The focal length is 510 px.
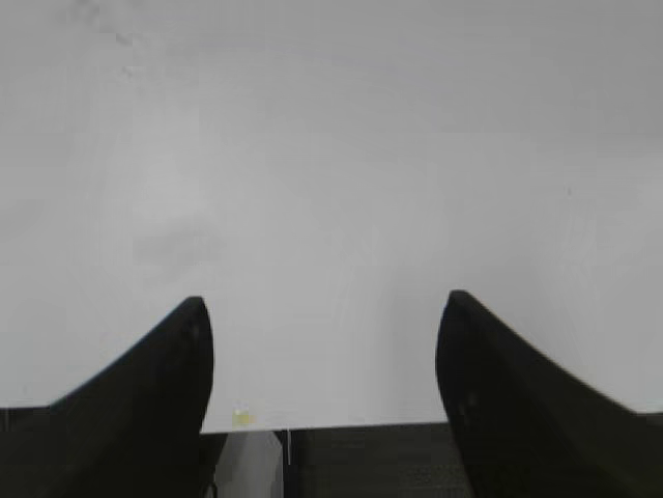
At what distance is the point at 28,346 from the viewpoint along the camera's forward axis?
358mm

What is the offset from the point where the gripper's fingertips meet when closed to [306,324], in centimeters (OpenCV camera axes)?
(-1.9, 4.2, 24.5)

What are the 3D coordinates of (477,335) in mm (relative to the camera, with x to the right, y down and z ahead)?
(28, 21, 99)

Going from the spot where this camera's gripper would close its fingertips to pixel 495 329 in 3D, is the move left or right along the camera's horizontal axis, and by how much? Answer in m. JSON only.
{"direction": "right", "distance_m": 0.033}

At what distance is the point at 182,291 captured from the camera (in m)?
0.36

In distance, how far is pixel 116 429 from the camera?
68 millimetres

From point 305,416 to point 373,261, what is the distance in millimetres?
121

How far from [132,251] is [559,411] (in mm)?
338

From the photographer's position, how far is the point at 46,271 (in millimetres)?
360

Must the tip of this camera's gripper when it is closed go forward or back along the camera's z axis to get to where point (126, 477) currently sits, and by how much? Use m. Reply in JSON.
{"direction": "back", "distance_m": 0.054}

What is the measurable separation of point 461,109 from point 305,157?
0.12 meters

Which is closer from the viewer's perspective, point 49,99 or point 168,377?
point 168,377

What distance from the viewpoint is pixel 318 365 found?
1.201ft

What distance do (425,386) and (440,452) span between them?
2.803 ft

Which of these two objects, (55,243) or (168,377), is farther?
(55,243)

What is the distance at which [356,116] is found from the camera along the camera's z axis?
0.37m

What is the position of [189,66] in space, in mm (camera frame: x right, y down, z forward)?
(-104, -117, 367)

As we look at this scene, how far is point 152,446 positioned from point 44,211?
1.103 ft

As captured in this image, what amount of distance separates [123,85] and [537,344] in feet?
1.15

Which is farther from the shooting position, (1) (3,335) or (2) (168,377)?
(1) (3,335)

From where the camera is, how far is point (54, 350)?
35.9 cm

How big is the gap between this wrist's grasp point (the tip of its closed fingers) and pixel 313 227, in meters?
0.25

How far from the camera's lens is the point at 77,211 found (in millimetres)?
361

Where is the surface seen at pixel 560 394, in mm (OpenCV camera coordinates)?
(35, 25, 79)

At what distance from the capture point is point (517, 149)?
37.4 centimetres
